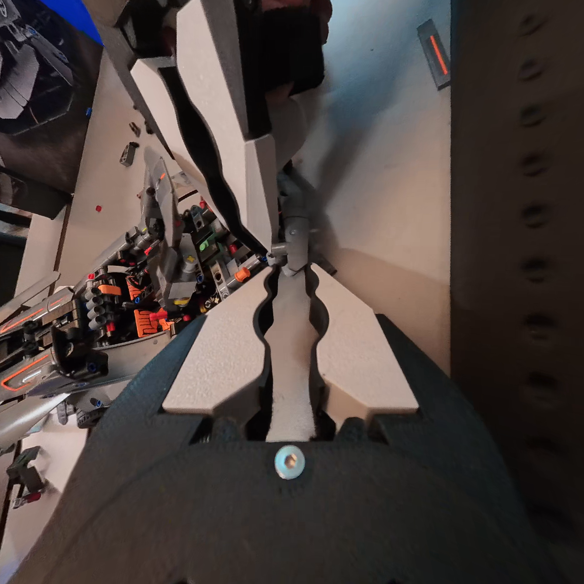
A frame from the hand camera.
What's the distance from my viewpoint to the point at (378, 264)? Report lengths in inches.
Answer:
5.7 in
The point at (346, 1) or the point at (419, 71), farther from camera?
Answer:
the point at (346, 1)
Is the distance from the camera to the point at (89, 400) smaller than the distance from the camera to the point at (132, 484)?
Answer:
no
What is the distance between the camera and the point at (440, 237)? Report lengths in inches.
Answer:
5.1 in
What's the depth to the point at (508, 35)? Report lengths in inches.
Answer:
4.4 in
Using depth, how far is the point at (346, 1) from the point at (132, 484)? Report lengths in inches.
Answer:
11.8 in
